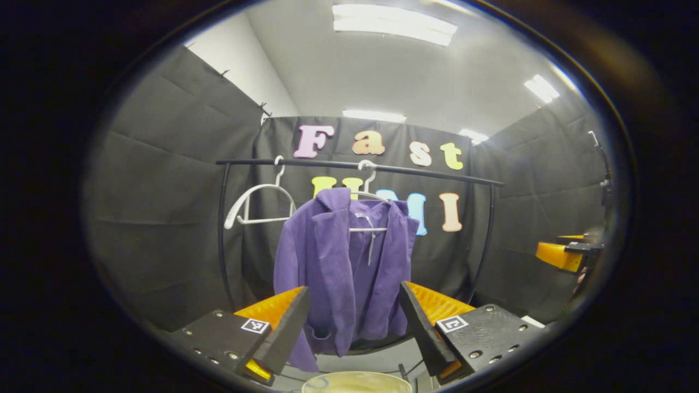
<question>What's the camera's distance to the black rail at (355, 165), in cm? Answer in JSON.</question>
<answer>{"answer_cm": 47.0}</answer>
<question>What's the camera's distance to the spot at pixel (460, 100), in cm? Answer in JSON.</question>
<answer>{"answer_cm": 186.9}</answer>
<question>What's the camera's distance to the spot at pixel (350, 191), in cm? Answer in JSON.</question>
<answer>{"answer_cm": 39.4}</answer>
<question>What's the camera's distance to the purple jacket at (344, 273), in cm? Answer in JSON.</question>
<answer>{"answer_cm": 32.5}</answer>
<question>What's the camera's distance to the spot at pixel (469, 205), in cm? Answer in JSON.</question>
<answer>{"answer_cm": 106.8}</answer>
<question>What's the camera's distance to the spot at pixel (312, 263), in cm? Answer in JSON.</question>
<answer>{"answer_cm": 33.8}</answer>
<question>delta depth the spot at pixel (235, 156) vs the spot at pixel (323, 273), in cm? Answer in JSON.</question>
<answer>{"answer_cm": 73.6}</answer>
